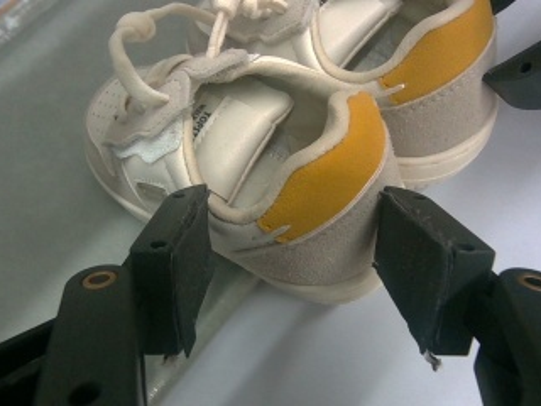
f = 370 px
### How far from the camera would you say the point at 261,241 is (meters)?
Roughly 0.091 m from the viewpoint.

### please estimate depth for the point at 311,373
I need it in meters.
0.143 m.

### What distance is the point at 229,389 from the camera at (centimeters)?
It's 14.4 cm away.

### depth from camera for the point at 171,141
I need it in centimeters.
The point at 171,141 sits about 10.6 cm away.

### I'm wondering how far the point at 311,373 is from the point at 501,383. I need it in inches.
That's roughly 3.5 in.

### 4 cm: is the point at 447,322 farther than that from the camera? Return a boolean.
true

